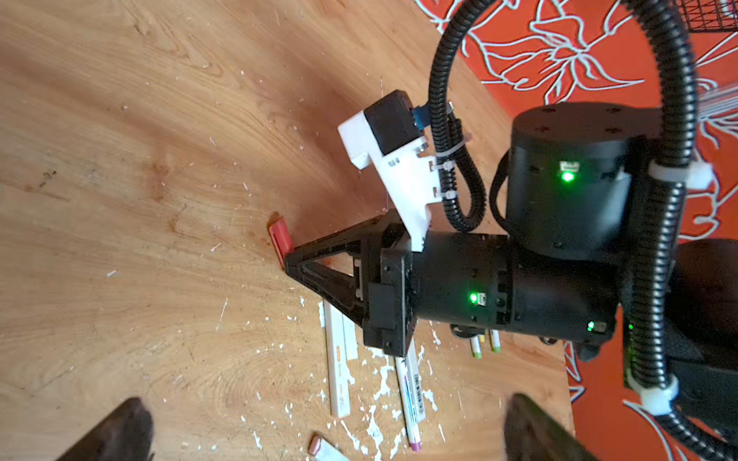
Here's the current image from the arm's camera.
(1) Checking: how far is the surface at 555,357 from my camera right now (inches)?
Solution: 28.3in
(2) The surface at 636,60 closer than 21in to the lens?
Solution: Nope
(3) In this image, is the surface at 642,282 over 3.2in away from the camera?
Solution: Yep
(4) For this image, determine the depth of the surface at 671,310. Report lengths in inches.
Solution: 8.2in
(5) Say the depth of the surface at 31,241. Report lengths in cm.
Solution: 16.6cm
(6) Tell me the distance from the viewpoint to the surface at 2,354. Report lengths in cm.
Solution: 15.2cm
